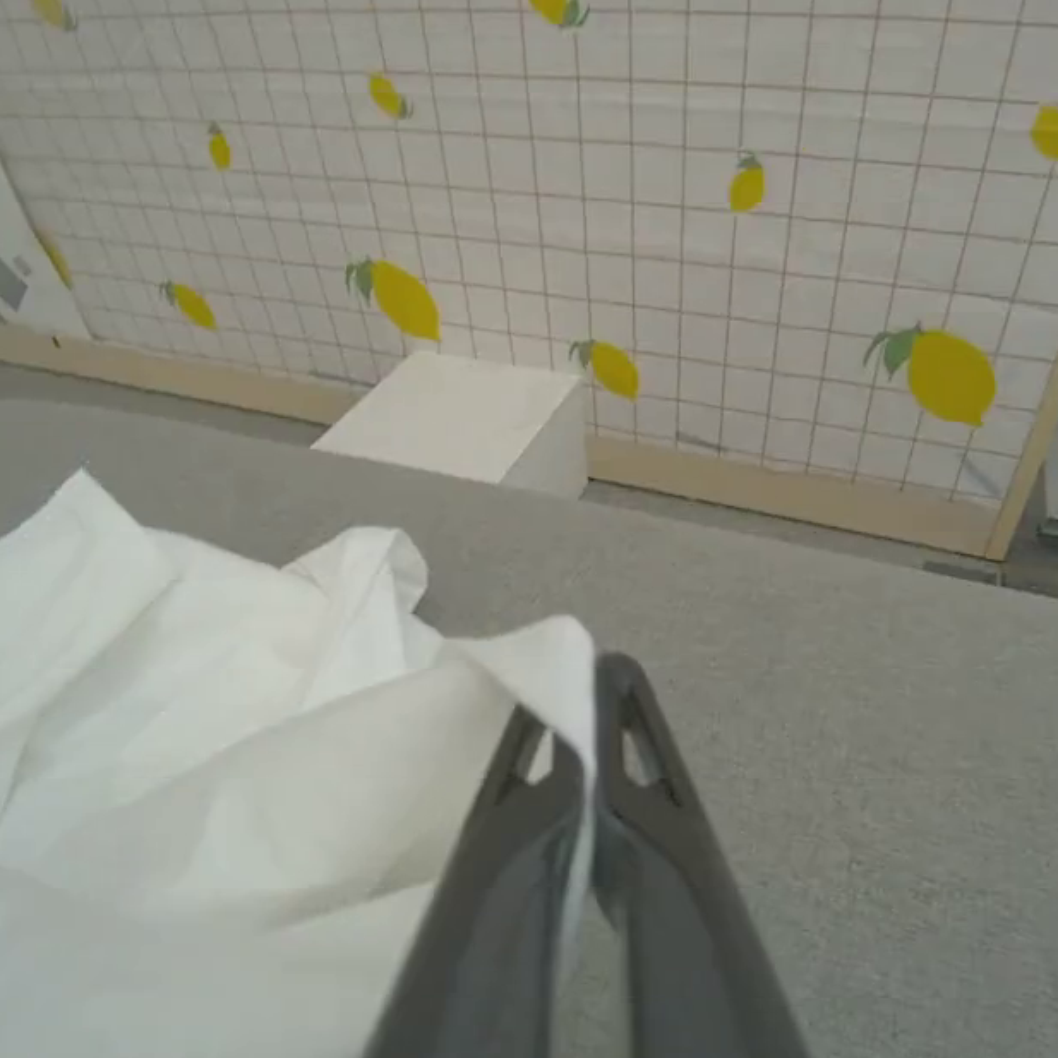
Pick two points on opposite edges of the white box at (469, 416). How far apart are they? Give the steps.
Physical size: about 24.8 cm
Edge pixels: (363, 397), (584, 438)
Size in pixels = sqrt((584 - 363)^2 + (438 - 397)^2) = 225 px
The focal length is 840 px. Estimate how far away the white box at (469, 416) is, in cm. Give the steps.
Distance = focal length * physical size / size in pixels = 840 * 24.8 / 225 = 92.6 cm
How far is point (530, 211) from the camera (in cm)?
82.1
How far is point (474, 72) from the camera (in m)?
0.752
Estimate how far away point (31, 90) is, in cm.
95.5
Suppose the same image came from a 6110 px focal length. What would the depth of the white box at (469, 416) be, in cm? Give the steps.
Distance = focal length * physical size / size in pixels = 6110 * 24.8 / 225 = 673.5 cm
